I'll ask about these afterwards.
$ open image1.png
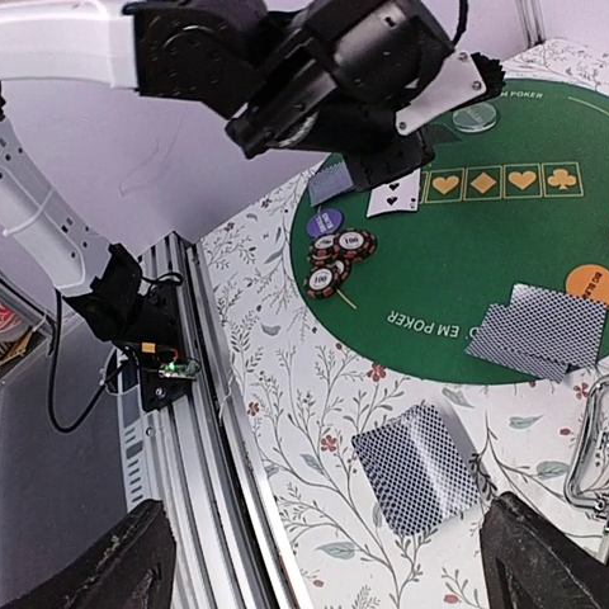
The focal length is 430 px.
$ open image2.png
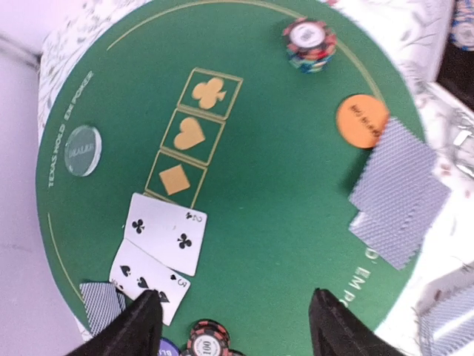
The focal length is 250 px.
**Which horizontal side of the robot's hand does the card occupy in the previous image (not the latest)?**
right

